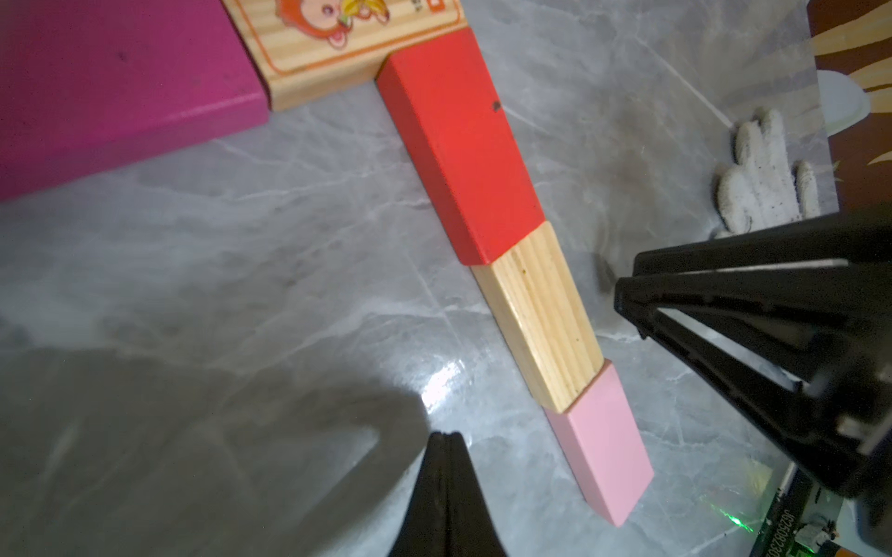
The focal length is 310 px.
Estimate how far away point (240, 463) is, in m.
0.08
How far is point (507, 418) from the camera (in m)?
0.12
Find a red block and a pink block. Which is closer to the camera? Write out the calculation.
Red block: pixel (435, 82), depth ≈ 8.8 cm
Pink block: pixel (596, 430), depth ≈ 12.1 cm
Depths: 8.8 < 12.1
Closer to the camera: red block
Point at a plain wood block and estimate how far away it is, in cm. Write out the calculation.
Position in the image: (527, 287)
Opposite edges: (511, 248), (581, 392)
Apparent span = √((581 − 511)² + (392 − 248)²) = 160 px
True span ≈ 5.9 cm
Distance from the camera = focal length × true span / apparent span = 310 × 5.9 / 160 = 11.4 cm
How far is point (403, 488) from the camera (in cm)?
10.1
